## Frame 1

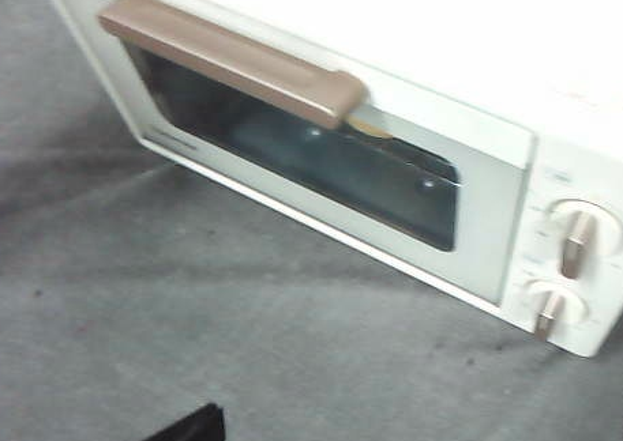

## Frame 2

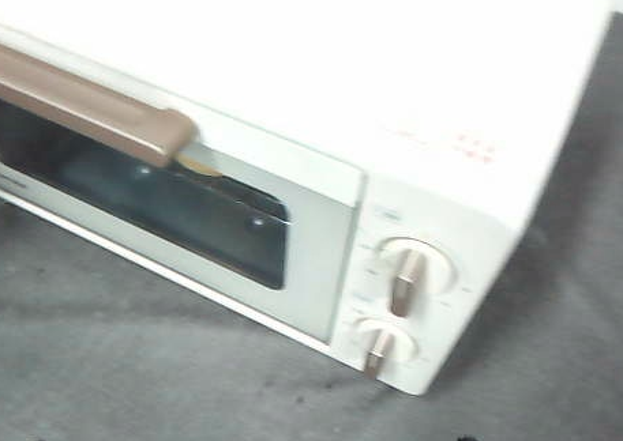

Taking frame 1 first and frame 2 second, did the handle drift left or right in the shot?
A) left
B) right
A) left
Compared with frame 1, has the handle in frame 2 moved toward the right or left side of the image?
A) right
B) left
B) left
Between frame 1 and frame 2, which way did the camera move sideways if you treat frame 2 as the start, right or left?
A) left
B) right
A) left
